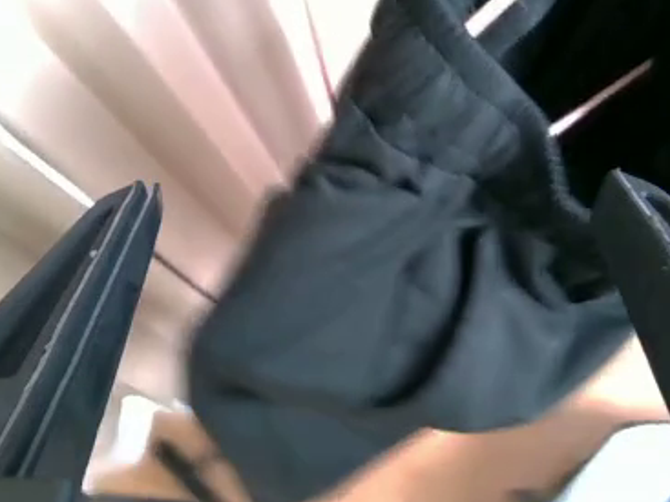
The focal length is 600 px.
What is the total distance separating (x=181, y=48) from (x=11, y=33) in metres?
0.229

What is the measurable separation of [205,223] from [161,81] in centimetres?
33.3

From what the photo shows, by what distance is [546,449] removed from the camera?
3.937ft

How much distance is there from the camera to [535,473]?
1.191 m

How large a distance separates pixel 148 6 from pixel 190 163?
29.4cm

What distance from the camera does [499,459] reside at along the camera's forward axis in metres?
1.227

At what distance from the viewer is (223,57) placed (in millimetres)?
882

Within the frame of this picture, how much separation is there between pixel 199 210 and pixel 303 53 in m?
0.333

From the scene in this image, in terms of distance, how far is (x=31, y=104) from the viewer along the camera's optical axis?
2.341 feet

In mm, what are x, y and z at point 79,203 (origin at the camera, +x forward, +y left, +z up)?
(850, 366, 69)

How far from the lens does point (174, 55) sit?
0.817 m

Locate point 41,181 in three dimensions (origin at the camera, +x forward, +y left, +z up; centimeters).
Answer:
(79.4, 39.5, 9.4)

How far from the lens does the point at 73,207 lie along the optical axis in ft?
2.797

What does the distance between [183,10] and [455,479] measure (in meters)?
1.017

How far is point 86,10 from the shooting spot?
68.2 centimetres

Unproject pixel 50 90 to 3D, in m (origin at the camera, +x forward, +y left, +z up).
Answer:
(0.719, 0.350, 0.198)

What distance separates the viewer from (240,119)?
99.4cm
